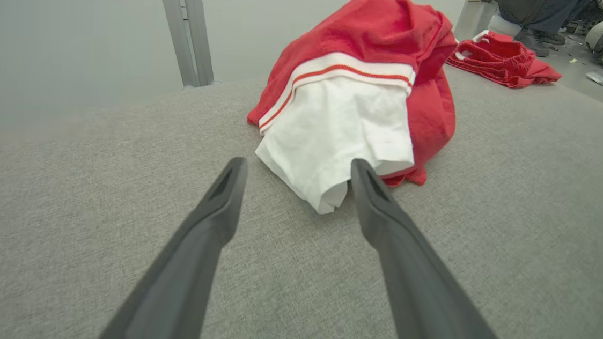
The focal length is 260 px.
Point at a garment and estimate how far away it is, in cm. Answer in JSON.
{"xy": [360, 91], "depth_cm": 16.1}
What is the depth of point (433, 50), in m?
0.182
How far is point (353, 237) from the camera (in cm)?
18.0
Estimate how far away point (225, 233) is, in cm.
8.3
